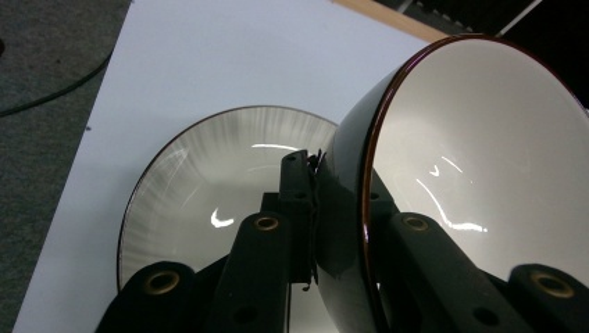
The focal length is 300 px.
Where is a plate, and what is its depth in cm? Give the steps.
Position in the image: (210, 182)
Endpoints: (119, 280), (284, 107)
Size in the image = √((284 - 119)² + (280 - 107)²) = 239 px
True size ≈ 13.2 cm
Depth = focal length × true size / size in the image = 300 × 13.2 / 239 = 16.6 cm
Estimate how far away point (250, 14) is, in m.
0.29
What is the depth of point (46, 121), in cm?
76.1
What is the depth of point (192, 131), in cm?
16.2
